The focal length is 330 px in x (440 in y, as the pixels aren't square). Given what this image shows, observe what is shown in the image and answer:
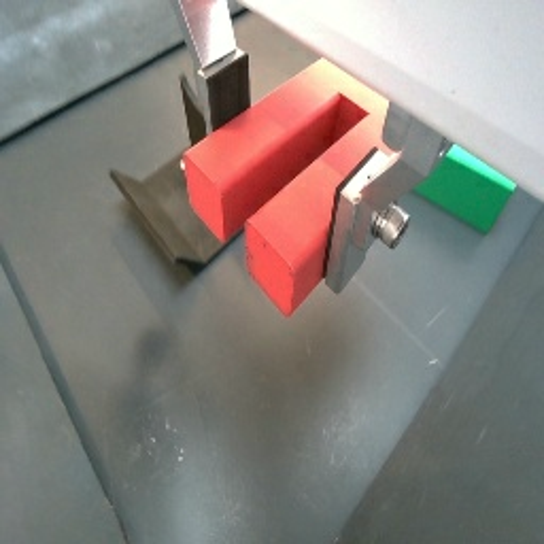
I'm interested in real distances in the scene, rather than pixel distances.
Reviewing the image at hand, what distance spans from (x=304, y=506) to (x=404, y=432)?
0.298ft

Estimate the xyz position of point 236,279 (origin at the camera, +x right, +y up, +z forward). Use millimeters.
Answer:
(-28, -6, 327)

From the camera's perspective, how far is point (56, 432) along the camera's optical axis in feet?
0.80

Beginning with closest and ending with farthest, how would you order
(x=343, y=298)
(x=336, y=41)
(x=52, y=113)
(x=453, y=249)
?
(x=336, y=41)
(x=343, y=298)
(x=453, y=249)
(x=52, y=113)

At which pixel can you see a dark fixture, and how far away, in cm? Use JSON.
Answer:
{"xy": [171, 207], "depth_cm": 35.9}

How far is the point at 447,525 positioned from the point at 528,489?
44 millimetres

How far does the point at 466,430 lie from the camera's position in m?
0.22

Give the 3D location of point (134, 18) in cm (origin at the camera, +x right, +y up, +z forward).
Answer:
(-19.2, 28.0, 48.2)

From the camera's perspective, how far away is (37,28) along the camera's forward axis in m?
0.43

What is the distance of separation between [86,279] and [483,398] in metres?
0.35

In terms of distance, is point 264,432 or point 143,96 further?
point 143,96

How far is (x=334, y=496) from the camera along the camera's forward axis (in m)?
0.24

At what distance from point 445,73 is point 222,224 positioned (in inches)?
3.70

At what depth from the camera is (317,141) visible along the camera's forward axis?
163mm

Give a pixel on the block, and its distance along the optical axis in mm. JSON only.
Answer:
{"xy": [266, 160], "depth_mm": 141}

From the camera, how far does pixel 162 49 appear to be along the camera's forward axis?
1.641ft

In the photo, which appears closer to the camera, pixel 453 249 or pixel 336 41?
pixel 336 41

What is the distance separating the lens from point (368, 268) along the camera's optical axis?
0.33m

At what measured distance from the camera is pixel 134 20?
482 mm
